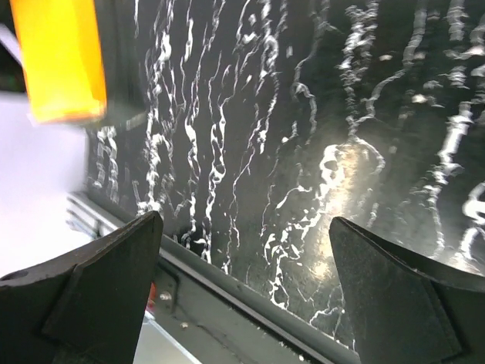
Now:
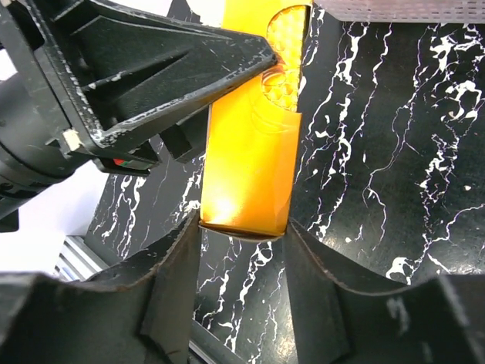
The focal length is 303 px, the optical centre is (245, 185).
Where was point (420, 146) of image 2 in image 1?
[339, 23]
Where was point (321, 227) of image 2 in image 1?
[260, 132]
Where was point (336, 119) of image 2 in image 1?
[260, 16]
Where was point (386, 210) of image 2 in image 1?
[315, 101]
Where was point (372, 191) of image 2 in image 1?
[300, 84]
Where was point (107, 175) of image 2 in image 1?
[85, 129]
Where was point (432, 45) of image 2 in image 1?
out of view
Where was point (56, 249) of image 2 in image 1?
[63, 206]
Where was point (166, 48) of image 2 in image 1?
out of view
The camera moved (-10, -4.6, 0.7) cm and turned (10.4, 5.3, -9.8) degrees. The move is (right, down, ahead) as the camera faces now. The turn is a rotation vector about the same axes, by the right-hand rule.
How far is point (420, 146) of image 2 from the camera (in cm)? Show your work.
In image 1: (339, 23)
Lens distortion: small
Corrected for the turn = (339, 23) rotated by (-10.4, -5.3, 9.8) degrees = (323, 105)
Disparity in x = 323 - 420 = -97 px
Pixels from centre = 323 - 245 = 78 px
Depth = (focal length * move right - pixels from centre * move ahead) / disparity = (303 * (-10) - 78 * 0.7) / (-97) = (-3030 - 54.6) / (-97) = -3084.6 / (-97) = 31.8 cm
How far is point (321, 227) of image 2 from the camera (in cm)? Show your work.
In image 1: (260, 132)
Lens distortion: small
Corrected for the turn = (260, 132) rotated by (-10.4, -5.3, 9.8) degrees = (236, 188)
Disparity in x = 236 - 321 = -85 px
Pixels from centre = 236 - 245 = -9 px
Depth = (focal length * move right - pixels from centre * move ahead) / disparity = (303 * (-10) - (-9) * 0.7) / (-85) = (-3030 - (-6.3)) / (-85) = -3023.7 / (-85) = 35.6 cm
